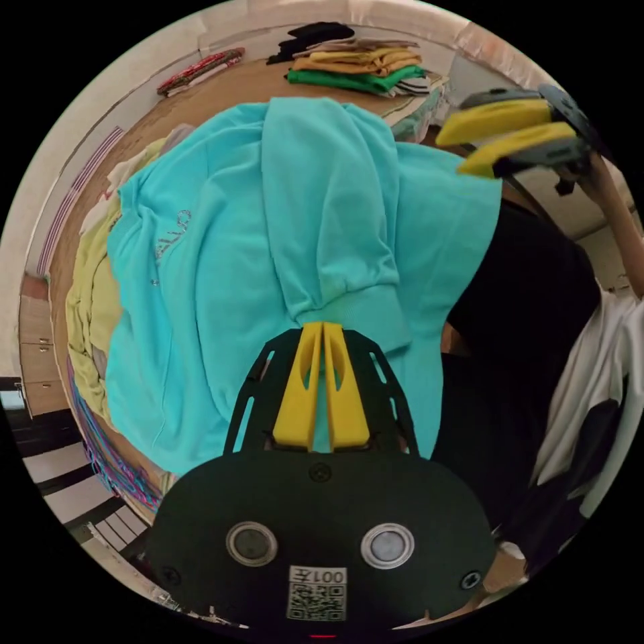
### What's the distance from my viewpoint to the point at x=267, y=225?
6.3 inches

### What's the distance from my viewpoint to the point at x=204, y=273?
5.8 inches

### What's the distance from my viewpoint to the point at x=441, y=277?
6.9 inches

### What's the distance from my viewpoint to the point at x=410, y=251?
7.1 inches

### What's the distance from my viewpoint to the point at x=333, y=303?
6.7 inches

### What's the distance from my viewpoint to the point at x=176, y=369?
5.8 inches

